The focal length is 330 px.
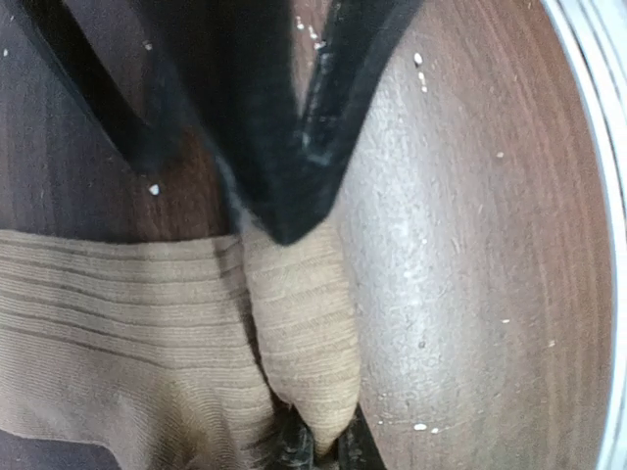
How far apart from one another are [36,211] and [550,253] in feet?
0.657

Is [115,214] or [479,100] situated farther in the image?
[479,100]

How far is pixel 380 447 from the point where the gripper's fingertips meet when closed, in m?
0.031

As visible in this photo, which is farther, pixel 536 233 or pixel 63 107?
pixel 536 233

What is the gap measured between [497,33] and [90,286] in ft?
0.636

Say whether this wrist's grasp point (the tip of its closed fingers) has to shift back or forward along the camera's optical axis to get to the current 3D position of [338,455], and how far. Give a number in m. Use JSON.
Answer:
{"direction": "back", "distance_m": 0.026}

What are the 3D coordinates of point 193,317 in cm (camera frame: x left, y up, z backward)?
(3.8, -2.1, -9.1)

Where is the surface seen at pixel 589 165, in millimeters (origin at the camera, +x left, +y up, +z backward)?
(-133, 39, -124)

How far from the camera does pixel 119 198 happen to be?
9.2 cm

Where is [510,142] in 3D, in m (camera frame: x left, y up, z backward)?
(-0.077, 0.042, -0.115)

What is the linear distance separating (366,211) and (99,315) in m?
0.093

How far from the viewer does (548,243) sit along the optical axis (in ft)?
0.385

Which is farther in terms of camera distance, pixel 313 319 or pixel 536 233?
pixel 536 233

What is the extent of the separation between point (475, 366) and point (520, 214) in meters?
0.062

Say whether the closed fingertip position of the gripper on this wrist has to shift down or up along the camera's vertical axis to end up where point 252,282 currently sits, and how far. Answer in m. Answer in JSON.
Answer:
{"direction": "up", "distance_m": 0.043}

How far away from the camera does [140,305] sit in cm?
8.9

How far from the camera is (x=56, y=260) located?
0.281ft

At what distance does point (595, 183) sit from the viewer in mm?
125

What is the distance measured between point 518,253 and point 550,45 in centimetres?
11.7

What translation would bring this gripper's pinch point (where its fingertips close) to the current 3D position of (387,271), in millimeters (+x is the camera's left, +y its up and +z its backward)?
(-20, 44, -12)

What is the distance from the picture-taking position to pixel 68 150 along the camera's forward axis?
0.289 feet

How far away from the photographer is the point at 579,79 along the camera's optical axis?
12.6cm

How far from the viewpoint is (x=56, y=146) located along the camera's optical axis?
8.7 cm

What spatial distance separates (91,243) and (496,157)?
149mm

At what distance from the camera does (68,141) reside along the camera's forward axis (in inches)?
3.47
